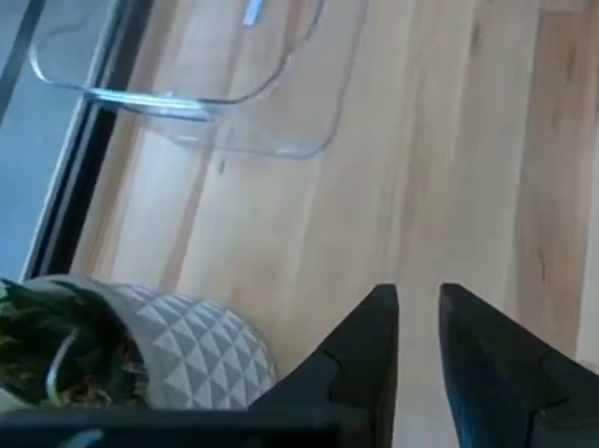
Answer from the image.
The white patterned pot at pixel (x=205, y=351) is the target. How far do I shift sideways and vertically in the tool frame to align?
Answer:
Left by 9.5 centimetres / down by 9.0 centimetres
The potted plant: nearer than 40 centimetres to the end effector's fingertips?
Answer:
Yep
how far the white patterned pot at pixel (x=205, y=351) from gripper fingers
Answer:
17.4 centimetres
